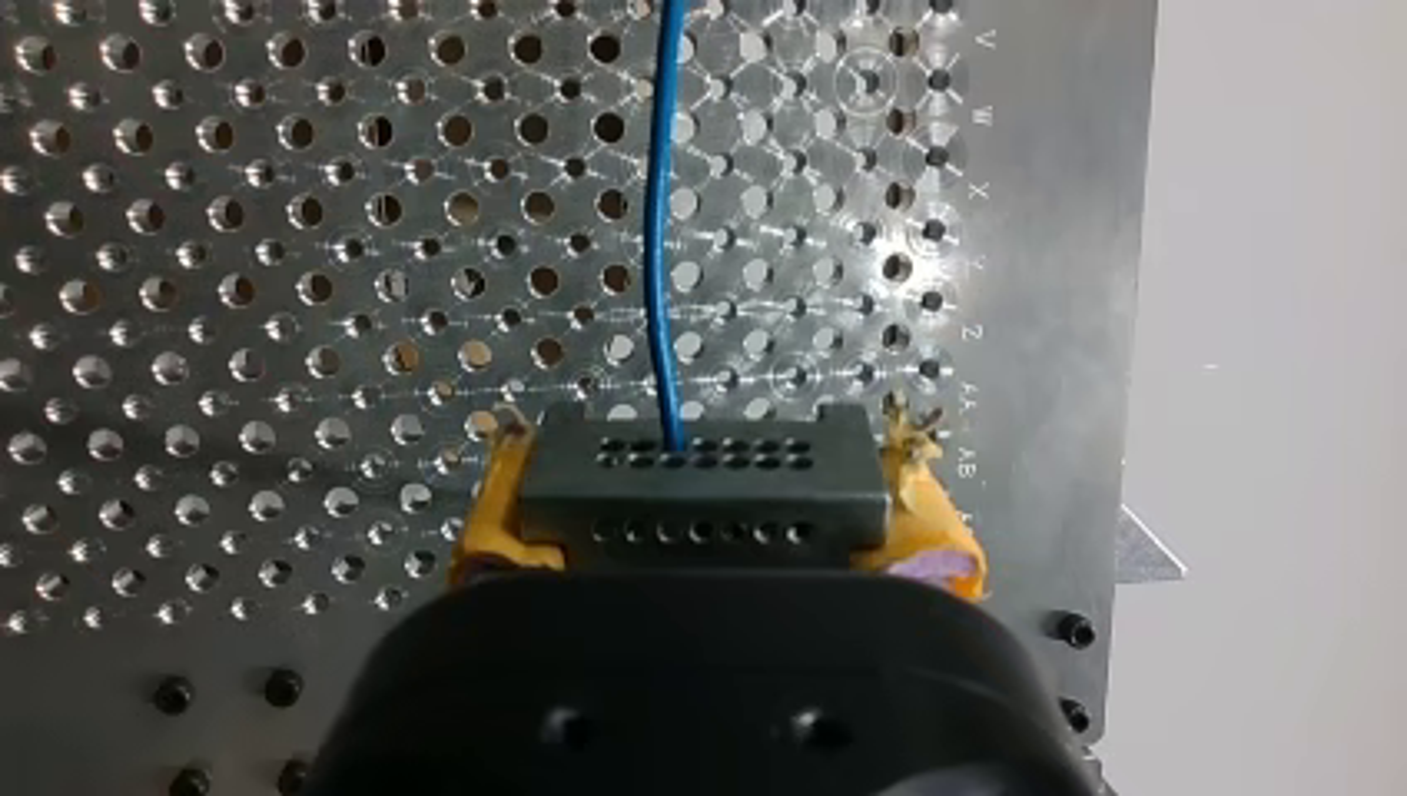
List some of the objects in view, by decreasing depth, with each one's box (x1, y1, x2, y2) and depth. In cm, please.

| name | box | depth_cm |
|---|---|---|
| metal triangular bracket | [1115, 504, 1188, 584] | 33.9 |
| black screw | [1055, 614, 1098, 650] | 32.0 |
| black screw | [262, 670, 305, 710] | 29.1 |
| black screw | [149, 677, 196, 716] | 28.9 |

